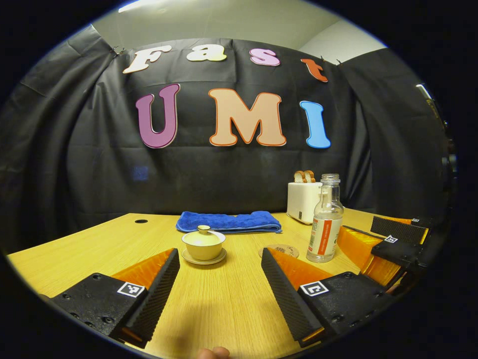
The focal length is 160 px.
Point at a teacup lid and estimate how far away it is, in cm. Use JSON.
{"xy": [205, 237], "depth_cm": 28.4}
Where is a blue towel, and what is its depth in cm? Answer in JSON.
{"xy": [256, 222], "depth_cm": 45.8}
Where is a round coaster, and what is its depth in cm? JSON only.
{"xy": [294, 251], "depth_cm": 29.7}
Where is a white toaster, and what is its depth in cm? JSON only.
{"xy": [305, 192], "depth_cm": 49.0}
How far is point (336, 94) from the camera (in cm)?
64.0
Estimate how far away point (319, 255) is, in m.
0.22
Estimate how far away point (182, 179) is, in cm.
66.7
